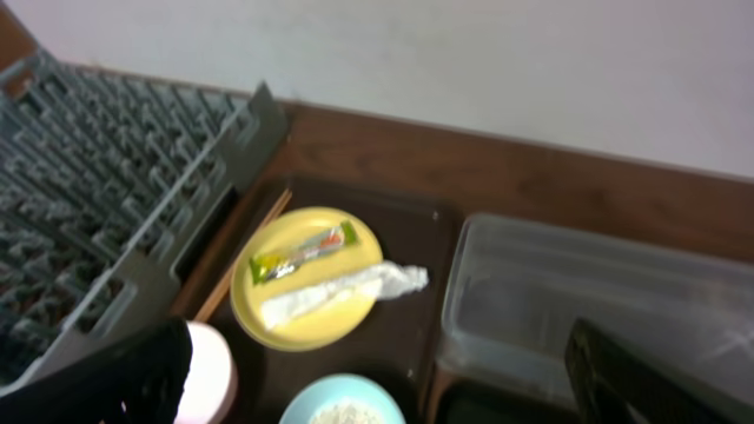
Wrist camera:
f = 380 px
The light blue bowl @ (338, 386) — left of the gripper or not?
yes
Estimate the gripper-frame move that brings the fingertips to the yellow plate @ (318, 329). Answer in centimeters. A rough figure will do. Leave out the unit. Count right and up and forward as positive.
[-6, -23, 27]
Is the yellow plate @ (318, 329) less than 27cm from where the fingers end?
no
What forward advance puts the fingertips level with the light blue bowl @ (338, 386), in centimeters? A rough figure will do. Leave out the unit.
20
